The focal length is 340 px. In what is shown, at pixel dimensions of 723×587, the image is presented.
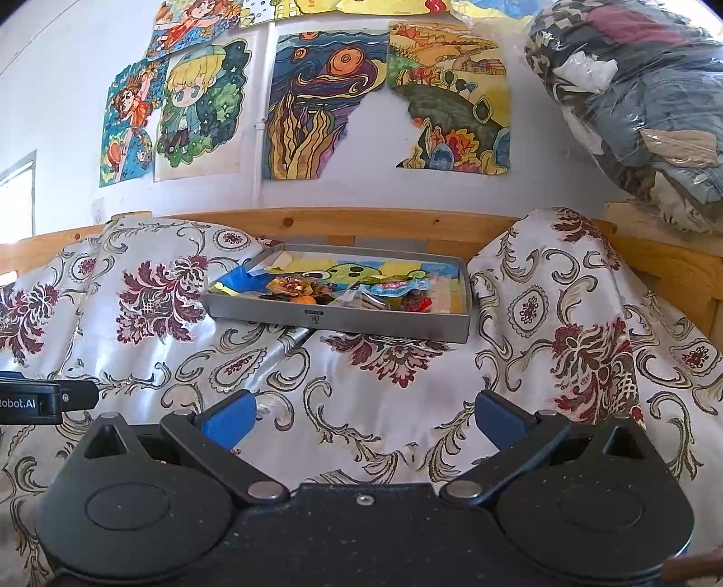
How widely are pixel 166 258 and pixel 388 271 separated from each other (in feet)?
1.264

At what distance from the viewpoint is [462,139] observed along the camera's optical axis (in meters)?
0.627

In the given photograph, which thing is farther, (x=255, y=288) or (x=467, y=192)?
(x=467, y=192)

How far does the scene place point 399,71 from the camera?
59.2 centimetres

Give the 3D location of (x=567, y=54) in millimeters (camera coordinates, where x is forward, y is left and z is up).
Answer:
(333, -309, 394)

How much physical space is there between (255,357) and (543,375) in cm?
30.8

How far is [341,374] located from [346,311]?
0.076 m

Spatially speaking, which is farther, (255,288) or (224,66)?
(224,66)

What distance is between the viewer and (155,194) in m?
0.715

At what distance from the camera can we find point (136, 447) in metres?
0.061

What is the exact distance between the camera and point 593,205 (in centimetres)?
62.2

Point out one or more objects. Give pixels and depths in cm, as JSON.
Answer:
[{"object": "wooden rail", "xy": [361, 224], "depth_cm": 63.3}, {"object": "shallow grey metal tray", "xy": [343, 322], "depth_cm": 40.4}, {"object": "floral cloth", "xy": [384, 407], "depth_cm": 32.6}]

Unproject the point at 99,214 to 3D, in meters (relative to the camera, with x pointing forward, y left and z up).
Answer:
(0.748, 0.800, 0.289)

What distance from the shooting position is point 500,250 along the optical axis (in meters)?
0.511

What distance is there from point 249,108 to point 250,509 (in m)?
0.811

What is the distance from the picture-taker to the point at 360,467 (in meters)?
0.268

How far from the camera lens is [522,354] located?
0.361 m
